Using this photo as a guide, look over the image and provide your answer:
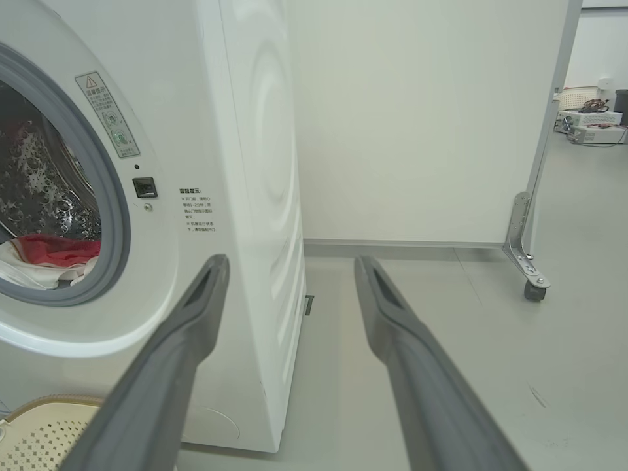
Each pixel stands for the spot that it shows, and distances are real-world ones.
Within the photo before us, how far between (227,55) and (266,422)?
17.94 inches

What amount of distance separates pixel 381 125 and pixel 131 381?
0.871 m

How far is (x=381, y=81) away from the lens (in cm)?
80.7

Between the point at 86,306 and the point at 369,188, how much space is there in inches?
28.85

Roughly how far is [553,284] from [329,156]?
2.227ft

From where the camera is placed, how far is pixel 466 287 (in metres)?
0.890

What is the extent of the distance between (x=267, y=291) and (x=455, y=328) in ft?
1.736

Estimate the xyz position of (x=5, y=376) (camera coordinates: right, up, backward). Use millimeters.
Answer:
(-502, -229, -439)

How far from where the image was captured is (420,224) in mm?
949

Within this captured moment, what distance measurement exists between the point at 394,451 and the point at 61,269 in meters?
0.579

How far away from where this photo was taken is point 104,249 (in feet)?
1.095

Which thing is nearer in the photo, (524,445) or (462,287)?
(524,445)

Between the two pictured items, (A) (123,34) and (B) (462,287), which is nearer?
(A) (123,34)

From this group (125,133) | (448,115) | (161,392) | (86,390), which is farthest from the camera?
(448,115)

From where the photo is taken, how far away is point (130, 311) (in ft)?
1.236

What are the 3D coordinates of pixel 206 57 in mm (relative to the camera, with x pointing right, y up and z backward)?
(-85, 139, -251)

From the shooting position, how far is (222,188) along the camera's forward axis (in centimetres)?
28.6

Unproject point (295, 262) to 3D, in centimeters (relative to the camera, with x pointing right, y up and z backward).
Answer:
(-4.4, -5.7, -68.7)

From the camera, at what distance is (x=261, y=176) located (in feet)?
1.321

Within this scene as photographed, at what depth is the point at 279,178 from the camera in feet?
1.696

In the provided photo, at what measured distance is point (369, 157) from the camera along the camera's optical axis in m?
0.884

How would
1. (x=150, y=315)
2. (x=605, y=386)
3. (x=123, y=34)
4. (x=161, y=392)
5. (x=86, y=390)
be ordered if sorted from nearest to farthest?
(x=161, y=392) < (x=123, y=34) < (x=150, y=315) < (x=86, y=390) < (x=605, y=386)

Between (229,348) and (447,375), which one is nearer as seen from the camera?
(447,375)
